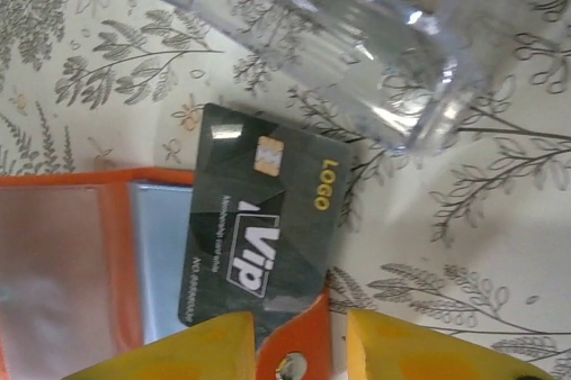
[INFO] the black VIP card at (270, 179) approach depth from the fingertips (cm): 5.1
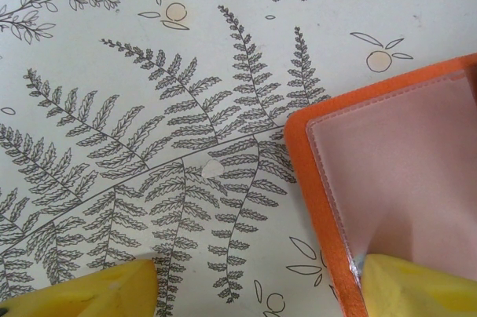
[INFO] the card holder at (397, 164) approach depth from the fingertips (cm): 1.7
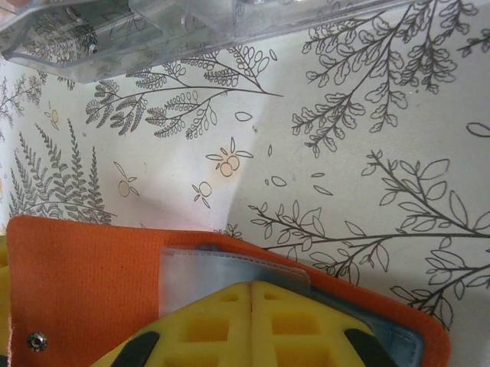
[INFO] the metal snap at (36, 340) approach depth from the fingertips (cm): 0.7
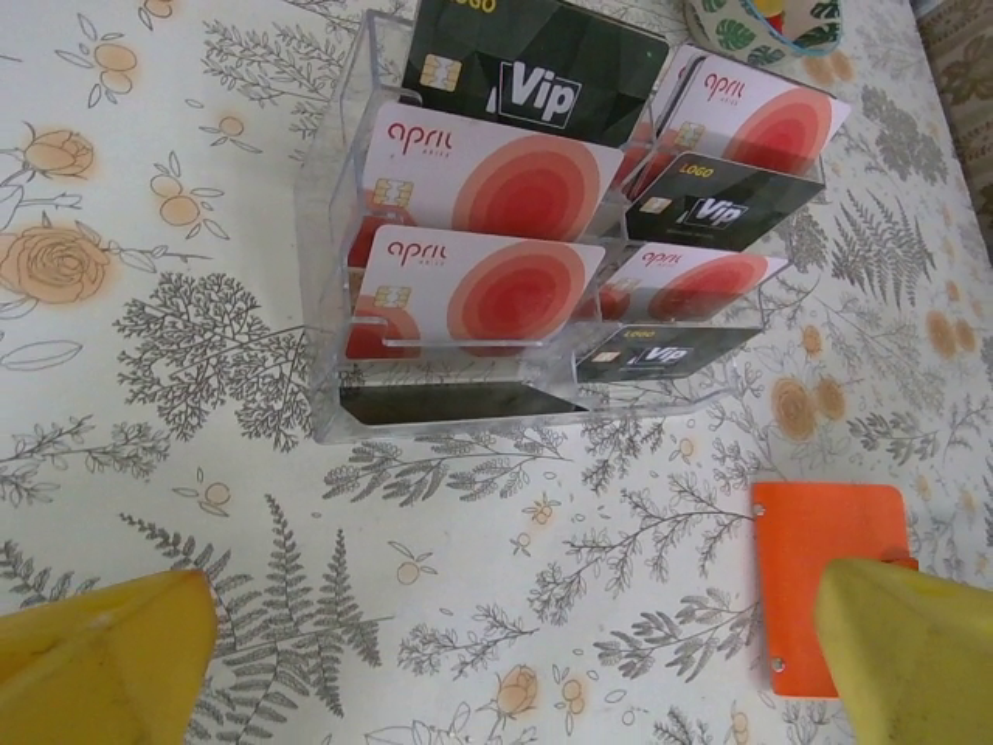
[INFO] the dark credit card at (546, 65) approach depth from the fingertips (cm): 13.6
